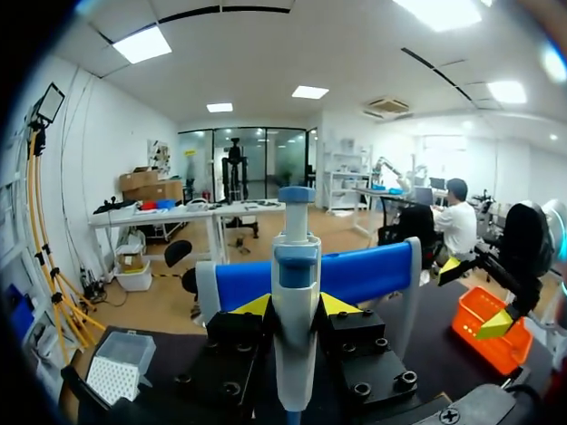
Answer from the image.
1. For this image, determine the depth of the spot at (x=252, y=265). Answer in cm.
roughly 19.7 centimetres
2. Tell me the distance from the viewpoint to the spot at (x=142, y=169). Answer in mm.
roughly 2778 millimetres
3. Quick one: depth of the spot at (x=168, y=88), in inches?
roughly 92.8 inches
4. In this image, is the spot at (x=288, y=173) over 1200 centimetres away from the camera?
no
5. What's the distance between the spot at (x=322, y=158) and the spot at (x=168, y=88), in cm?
roughly 381.2 centimetres
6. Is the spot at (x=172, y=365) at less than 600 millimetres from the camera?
yes
